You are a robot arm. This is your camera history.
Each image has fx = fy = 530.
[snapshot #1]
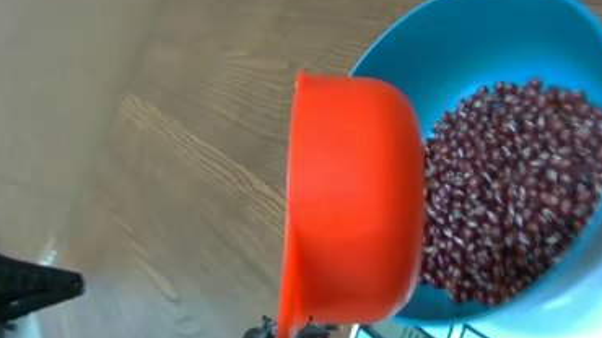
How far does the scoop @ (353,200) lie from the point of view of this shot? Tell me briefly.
10.2 cm.

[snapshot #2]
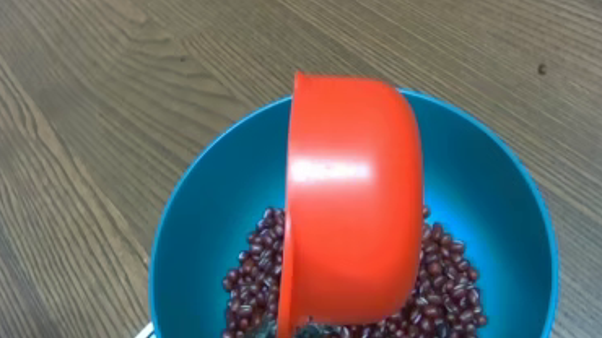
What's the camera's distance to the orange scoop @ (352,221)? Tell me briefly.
10.2 cm, roughly.

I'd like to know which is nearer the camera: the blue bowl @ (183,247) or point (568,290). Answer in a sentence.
The blue bowl @ (183,247) is nearer.

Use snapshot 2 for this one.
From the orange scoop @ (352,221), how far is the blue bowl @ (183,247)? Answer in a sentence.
I get 16.6 cm.

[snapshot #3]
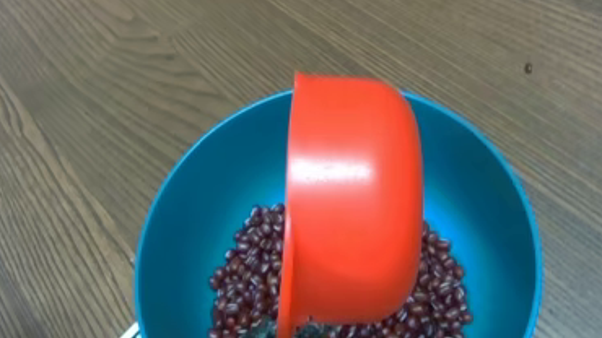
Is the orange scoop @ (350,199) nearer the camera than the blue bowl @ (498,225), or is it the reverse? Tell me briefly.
The orange scoop, it seems.

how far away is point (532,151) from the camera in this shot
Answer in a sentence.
The camera is 34.0 cm from point (532,151).

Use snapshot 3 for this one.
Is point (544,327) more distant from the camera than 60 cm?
No.

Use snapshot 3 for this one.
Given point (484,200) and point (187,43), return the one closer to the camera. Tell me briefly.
Going with point (484,200).

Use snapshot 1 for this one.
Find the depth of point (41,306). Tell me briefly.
Close to 27.4 cm.

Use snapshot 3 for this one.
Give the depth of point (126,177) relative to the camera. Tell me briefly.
About 38.0 cm.

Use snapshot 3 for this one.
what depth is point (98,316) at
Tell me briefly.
Somewhere near 33.0 cm.

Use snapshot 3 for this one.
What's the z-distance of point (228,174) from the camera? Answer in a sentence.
Point (228,174) sits about 27.6 cm away.

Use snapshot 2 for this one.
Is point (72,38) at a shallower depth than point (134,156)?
No.

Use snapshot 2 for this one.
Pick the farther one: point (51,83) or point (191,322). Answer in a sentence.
Point (51,83) is the more distant one.

